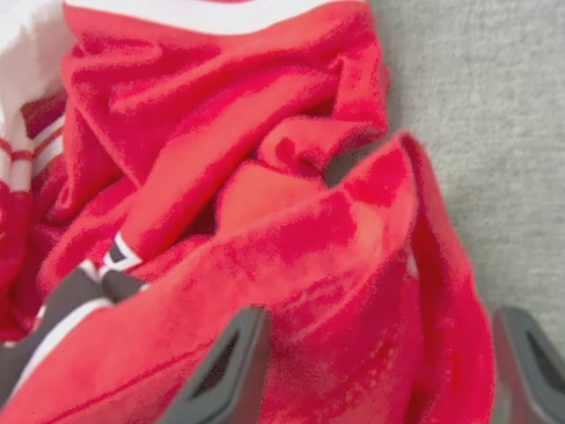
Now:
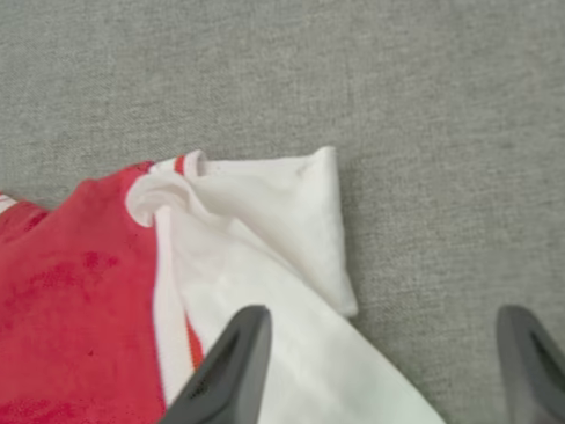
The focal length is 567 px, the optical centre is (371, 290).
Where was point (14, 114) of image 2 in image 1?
out of view
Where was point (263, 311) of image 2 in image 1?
on the gripper
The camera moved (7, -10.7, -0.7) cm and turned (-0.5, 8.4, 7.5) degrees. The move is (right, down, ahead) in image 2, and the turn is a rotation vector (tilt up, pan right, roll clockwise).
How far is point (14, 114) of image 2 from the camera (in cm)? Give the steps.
Match in image 1: out of view, so can't triangulate
Depth ≈ 21.1 cm
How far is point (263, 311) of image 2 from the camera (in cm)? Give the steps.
Match in image 1: it moves with the camera, so can't triangulate
Depth ≈ 10.1 cm
